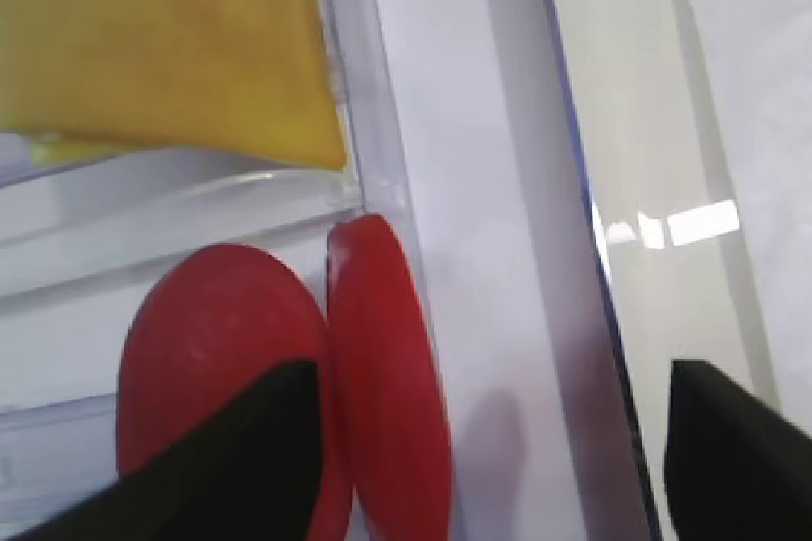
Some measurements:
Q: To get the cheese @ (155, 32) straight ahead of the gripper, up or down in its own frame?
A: up
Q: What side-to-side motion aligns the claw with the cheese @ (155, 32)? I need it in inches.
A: 2.9 to the left
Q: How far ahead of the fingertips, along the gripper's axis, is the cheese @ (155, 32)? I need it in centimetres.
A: 7.1
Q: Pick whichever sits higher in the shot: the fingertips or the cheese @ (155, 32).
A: the cheese @ (155, 32)
